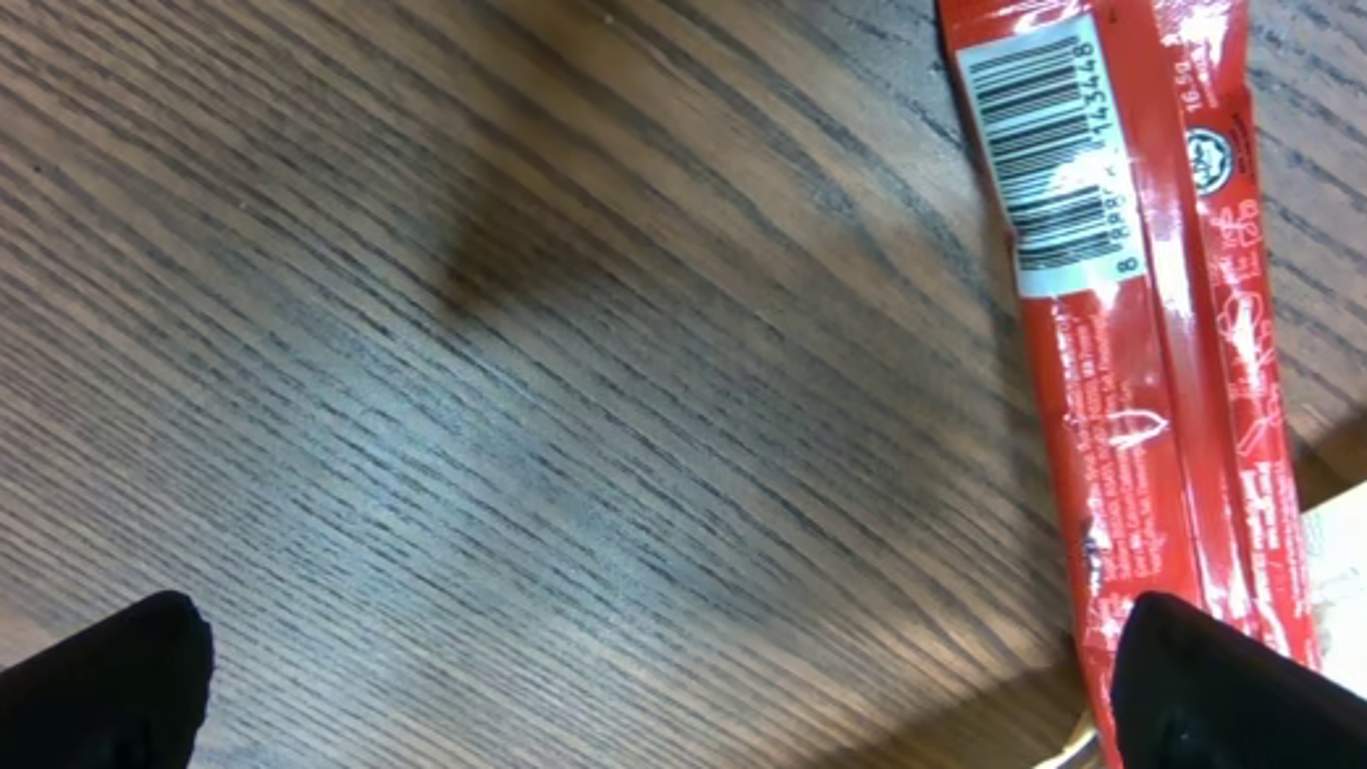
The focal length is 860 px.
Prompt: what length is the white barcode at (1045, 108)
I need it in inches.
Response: about 1.3 in

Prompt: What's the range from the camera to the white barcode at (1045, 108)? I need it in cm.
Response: about 10.4 cm

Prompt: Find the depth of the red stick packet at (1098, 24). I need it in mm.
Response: about 101 mm

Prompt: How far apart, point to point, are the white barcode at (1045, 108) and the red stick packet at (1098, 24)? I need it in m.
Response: about 0.011 m

